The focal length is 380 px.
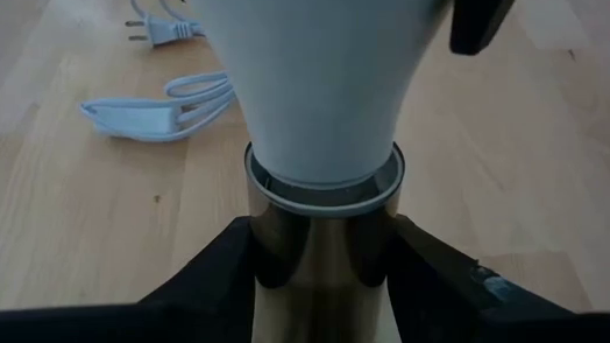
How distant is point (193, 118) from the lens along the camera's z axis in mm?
258

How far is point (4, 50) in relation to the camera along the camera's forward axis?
1.074 feet

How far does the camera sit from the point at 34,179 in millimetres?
247

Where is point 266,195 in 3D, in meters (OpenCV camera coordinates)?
(-0.008, 0.005, 0.080)

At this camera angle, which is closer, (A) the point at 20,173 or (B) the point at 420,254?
(B) the point at 420,254

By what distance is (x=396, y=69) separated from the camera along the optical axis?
0.06 meters

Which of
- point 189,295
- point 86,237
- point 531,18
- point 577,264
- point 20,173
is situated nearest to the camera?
point 189,295

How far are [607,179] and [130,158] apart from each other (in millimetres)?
296

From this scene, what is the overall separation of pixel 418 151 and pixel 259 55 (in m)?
0.20

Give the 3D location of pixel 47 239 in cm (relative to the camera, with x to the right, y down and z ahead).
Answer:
(-15.8, 4.2, 22.2)

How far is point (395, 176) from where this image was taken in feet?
0.27

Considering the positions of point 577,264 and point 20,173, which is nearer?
point 577,264

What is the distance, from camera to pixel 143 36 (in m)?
0.32

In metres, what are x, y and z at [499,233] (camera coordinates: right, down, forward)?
(0.106, 0.034, 0.210)

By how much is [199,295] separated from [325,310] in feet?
0.12

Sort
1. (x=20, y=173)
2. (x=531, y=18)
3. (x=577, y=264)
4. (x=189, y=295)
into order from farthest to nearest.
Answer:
(x=531, y=18), (x=20, y=173), (x=577, y=264), (x=189, y=295)

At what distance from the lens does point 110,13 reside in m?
0.35

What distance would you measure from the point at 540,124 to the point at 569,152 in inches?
0.97

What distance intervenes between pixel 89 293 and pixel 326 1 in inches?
8.49

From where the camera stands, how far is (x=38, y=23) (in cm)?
34.6

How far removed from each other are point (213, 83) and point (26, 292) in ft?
0.57

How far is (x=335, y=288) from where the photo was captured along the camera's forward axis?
8.7 centimetres

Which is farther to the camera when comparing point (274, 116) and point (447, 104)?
point (447, 104)
